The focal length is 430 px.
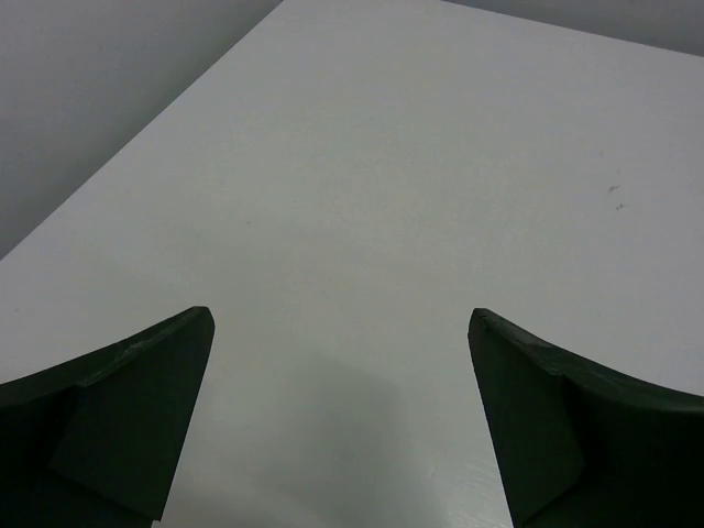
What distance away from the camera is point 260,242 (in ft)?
0.92

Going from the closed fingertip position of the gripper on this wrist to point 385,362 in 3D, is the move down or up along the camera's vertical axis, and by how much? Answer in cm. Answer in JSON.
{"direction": "down", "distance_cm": 3.4}

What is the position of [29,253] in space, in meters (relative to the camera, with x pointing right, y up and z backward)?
(-0.214, 0.011, -0.279)

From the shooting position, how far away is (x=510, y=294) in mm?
255

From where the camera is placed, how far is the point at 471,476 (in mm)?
199

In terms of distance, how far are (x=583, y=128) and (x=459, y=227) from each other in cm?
15.5

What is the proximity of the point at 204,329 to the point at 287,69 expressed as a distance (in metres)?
0.33

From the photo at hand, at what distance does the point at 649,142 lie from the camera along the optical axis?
33.3cm

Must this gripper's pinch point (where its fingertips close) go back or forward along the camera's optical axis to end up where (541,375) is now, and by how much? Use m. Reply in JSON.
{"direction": "back", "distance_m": 0.057}

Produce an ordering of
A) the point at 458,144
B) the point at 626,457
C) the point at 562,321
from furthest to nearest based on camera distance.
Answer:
1. the point at 458,144
2. the point at 562,321
3. the point at 626,457

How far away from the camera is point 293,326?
0.808ft

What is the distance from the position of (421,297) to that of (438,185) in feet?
0.31

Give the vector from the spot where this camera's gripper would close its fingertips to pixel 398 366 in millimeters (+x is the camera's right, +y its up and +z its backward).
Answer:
(29, -36, -82)

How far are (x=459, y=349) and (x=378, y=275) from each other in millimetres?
65

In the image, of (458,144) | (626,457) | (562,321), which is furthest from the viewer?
(458,144)

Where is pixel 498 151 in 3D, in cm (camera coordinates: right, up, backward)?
(11.0, 9.1, -32.8)

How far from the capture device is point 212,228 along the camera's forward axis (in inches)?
11.37

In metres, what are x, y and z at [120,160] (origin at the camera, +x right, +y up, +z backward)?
(-0.182, 0.085, -0.331)

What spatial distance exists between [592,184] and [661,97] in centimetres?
14.4

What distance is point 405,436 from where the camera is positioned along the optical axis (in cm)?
21.0

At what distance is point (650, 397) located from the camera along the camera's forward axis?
0.07 metres

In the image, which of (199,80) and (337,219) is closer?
(337,219)

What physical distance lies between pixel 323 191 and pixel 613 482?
26.3 centimetres

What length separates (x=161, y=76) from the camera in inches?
16.58

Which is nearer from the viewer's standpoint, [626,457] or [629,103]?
[626,457]

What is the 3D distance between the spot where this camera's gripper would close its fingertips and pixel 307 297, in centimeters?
11.0

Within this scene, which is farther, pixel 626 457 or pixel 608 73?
pixel 608 73
